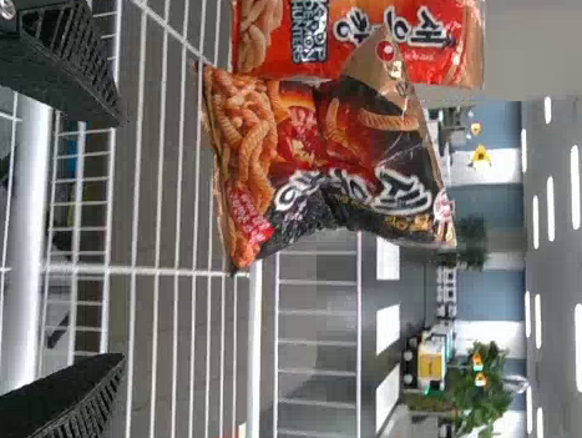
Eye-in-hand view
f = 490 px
Compare the point at (389, 76) with the point at (480, 66): which one is closer to the camera? -> point at (389, 76)
what depth is the black-and-orange bag located at (327, 166) at
(Unit: millimetres) Leave out the unit. -> 360
Can you see whether the point at (426, 74) or the point at (386, 104) is farther from the camera? -> point at (426, 74)
